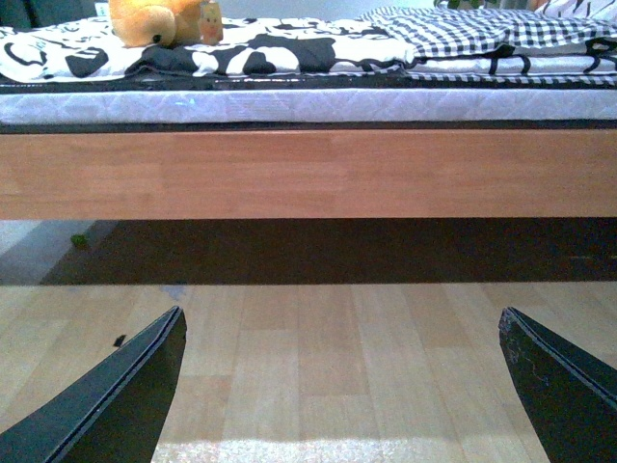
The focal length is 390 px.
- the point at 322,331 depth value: 87.1 centimetres.
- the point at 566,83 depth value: 68.1 centimetres.
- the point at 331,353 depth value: 81.4 centimetres.
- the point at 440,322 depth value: 89.3 centimetres.
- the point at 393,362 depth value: 79.1 centimetres.
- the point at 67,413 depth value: 6.5 centimetres.
